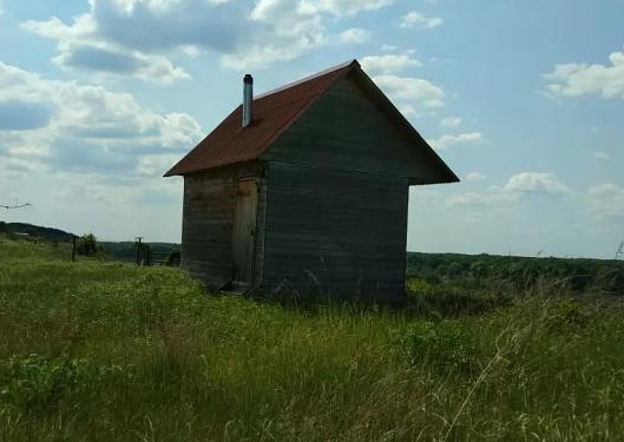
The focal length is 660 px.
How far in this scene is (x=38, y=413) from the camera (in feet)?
17.8

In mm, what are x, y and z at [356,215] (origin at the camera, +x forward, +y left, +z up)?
(17676, -1196, 169)

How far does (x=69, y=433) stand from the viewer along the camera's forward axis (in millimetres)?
4815

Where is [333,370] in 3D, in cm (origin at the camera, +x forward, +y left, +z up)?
(637, -20, -142)

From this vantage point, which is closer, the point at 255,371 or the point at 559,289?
the point at 255,371

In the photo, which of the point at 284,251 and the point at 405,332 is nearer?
the point at 405,332

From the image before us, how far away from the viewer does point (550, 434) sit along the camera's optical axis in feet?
16.3

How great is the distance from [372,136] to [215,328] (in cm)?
942

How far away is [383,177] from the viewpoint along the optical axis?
59.9ft

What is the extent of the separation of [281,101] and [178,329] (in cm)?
1258

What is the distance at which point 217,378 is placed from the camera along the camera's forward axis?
653cm

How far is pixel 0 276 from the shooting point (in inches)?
776

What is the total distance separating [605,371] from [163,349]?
14.9 ft

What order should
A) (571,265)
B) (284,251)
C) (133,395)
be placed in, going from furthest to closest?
(284,251) > (571,265) > (133,395)

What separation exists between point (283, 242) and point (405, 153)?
458 cm

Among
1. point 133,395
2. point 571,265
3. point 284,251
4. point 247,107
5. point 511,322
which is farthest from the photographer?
point 247,107

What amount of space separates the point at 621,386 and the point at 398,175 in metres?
12.5

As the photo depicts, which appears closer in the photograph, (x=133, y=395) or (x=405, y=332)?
(x=133, y=395)

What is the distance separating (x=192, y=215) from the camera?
21.5 metres

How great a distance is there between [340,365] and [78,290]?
37.7ft

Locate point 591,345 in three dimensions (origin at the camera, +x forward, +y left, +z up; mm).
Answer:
(7623, -3156, -1404)

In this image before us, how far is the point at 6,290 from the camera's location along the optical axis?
15736mm

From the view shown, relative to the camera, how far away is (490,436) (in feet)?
16.3
